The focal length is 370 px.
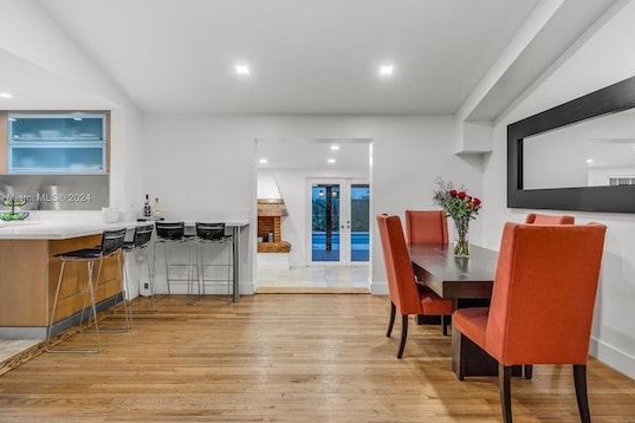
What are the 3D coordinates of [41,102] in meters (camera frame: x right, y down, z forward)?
(-3.13, -1.25, 4.21)

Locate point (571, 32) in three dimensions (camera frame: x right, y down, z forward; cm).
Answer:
(198, -140, 286)

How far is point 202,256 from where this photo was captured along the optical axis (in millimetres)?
5008

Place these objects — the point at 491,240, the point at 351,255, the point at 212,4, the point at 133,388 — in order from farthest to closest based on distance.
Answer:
the point at 351,255 > the point at 491,240 > the point at 212,4 > the point at 133,388

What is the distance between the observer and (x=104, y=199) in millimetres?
4744

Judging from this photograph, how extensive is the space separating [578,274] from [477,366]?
107 cm

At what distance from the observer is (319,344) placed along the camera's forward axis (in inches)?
127

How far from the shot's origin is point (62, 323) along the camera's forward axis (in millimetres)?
3441

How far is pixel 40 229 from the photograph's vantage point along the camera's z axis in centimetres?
322

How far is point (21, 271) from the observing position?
10.6 feet

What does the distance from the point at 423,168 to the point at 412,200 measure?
1.51 ft

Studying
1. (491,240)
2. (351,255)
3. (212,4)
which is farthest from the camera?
(351,255)

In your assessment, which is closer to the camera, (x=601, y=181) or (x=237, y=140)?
(x=601, y=181)

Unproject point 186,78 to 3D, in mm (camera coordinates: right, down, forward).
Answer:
(-1460, -1484, 4104)

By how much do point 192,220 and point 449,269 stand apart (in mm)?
3597

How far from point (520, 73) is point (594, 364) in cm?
254

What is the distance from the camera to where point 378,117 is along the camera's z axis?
197 inches

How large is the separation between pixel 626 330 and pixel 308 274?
474 cm

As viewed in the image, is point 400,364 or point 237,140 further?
point 237,140

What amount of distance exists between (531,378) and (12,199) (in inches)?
233

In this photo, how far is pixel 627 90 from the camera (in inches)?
99.8

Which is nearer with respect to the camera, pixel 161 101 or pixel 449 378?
pixel 449 378

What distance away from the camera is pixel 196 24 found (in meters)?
3.24
